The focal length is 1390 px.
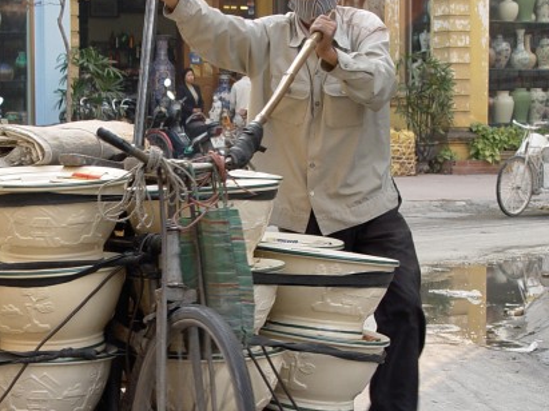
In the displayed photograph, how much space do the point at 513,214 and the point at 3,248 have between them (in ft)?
41.4

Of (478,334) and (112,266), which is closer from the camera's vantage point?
(112,266)

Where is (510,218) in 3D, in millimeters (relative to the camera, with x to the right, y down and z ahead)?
(2733, 151, 16334)

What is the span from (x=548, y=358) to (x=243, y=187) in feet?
13.4

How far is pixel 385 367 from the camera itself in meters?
5.39

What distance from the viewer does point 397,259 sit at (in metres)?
5.39

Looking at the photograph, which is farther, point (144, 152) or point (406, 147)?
point (406, 147)

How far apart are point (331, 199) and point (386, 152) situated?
0.33 meters

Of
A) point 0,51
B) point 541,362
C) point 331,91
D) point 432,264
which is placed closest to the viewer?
point 331,91

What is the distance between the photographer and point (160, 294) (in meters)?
4.18

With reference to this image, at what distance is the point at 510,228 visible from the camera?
596 inches

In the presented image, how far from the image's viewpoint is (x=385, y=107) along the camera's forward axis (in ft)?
17.2

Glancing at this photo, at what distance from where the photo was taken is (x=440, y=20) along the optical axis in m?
23.4

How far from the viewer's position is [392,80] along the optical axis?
16.4ft

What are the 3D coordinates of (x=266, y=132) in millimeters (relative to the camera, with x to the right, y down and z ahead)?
(-32, -283, 5437)

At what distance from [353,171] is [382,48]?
0.48 metres

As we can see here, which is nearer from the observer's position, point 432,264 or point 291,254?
point 291,254

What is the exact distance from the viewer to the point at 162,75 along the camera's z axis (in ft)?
68.7

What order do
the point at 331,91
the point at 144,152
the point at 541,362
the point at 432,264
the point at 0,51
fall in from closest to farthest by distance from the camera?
the point at 144,152
the point at 331,91
the point at 541,362
the point at 432,264
the point at 0,51

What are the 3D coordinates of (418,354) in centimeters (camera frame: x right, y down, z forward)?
(56, 58, 542)

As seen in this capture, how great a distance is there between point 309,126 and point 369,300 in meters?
0.83

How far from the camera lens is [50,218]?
4244mm

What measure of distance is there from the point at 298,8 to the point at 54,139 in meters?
1.16
